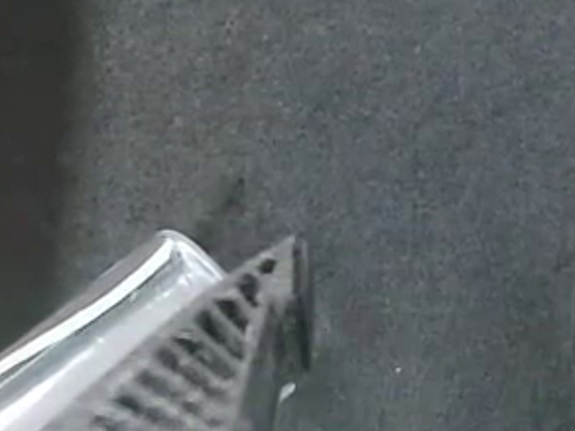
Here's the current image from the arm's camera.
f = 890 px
Input: Give me the range from the camera to pixel x=58, y=266. Report lengths in cm. Digits only.
Output: 21.3
Input: Tell me how far into the scene pixel x=199, y=339 sits, measured from the camera. Report lengths in cm. Digits only.
Output: 11.6
Input: Say the depth of pixel x=574, y=30. Report lengths in cm. Digits only.
Output: 22.8
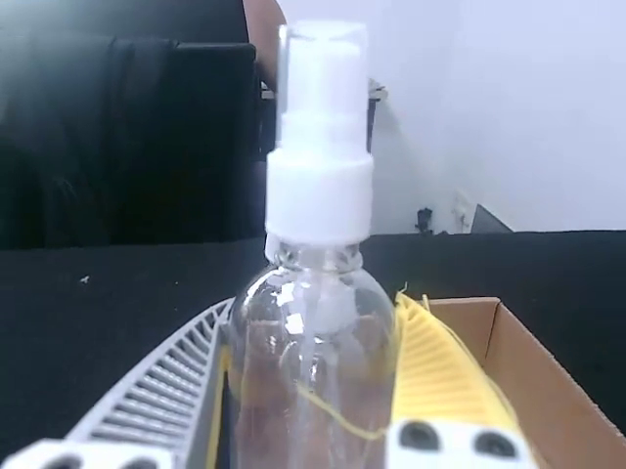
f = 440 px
Input: Give me the range from the camera to pixel x=217, y=150. Report lengths in cm. Digits only.
Output: 58.2
Input: Tell me how far into the scene pixel x=401, y=138 sits, measured from the camera. Report lengths in cm. Digits only.
Output: 155.4
Input: Say the depth of pixel x=515, y=109. Report lengths in cm. Digits only.
Output: 107.9
